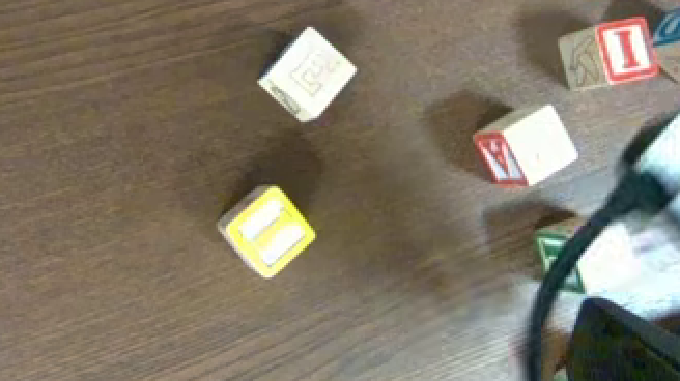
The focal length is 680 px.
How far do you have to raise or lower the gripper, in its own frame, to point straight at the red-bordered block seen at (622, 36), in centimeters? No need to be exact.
down: 4
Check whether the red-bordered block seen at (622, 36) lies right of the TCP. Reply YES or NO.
YES
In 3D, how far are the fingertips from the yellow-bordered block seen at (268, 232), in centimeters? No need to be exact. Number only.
20
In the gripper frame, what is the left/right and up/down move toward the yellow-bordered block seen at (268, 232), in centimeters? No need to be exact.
right: 1, down: 11
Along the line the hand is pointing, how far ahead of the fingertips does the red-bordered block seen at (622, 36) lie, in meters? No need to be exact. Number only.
0.24
